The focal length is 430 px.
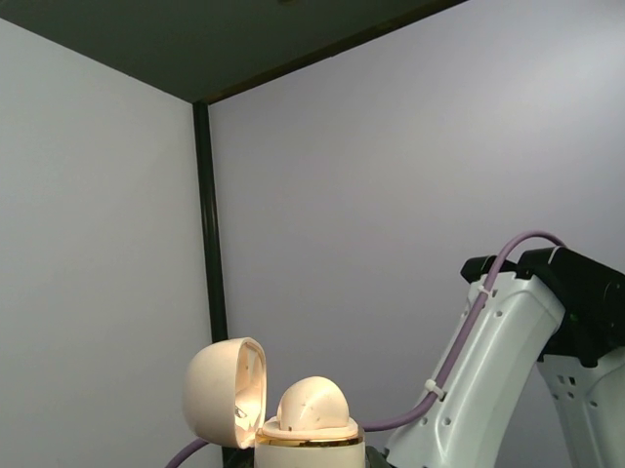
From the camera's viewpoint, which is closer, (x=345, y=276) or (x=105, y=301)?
(x=105, y=301)

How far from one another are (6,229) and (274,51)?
2522 millimetres

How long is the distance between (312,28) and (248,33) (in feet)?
1.326

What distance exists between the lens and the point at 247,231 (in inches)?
40.47

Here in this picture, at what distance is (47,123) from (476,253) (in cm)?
80.9

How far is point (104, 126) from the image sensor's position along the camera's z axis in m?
0.861

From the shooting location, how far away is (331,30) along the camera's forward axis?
276.1cm

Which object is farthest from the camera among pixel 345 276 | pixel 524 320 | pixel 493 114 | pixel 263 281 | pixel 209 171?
pixel 209 171

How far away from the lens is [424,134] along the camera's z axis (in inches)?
32.81

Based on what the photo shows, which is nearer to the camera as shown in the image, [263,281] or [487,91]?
[487,91]

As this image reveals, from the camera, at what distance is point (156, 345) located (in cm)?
89.0

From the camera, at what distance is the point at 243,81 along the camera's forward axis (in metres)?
3.172

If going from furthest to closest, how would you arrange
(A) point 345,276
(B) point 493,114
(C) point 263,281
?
(C) point 263,281, (A) point 345,276, (B) point 493,114

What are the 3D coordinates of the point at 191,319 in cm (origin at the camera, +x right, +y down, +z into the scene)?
(-28.2, 20.0, 98.9)

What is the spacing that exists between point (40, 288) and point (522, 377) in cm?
72.0

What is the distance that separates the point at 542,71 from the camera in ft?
2.422

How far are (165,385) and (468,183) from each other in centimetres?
73.9

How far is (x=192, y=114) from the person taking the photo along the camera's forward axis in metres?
1.109

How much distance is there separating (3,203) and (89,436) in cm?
42.2

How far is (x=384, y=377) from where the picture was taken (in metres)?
0.847

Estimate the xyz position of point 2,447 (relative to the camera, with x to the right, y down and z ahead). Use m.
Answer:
(-0.459, 0.316, 0.616)

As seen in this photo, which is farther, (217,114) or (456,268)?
(217,114)

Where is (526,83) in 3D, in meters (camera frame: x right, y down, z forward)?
(0.379, -0.266, 0.750)
